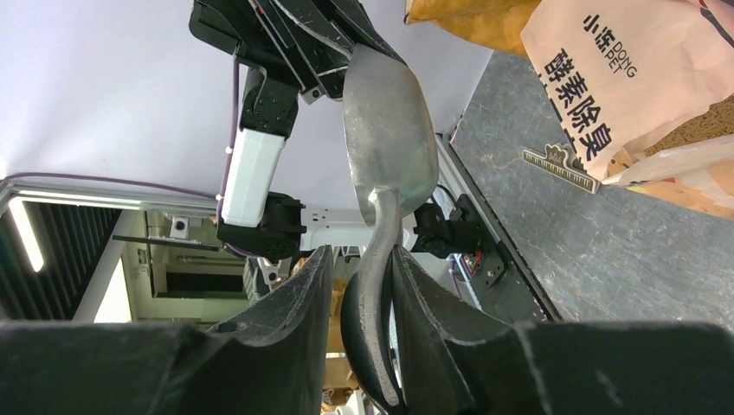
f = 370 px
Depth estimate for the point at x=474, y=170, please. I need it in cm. 75.1
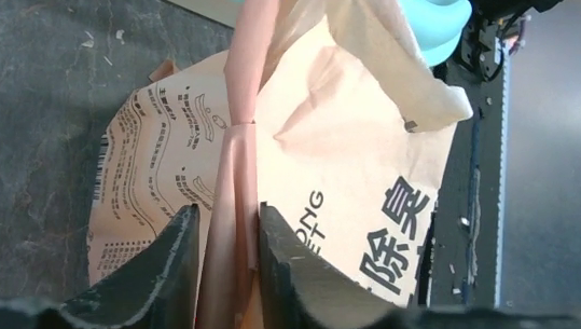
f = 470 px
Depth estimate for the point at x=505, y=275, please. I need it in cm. 59.4
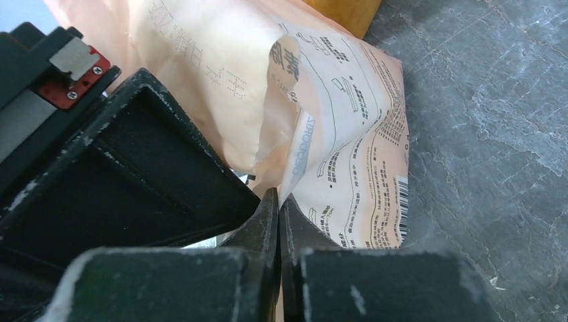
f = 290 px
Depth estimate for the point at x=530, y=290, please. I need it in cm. 23.9
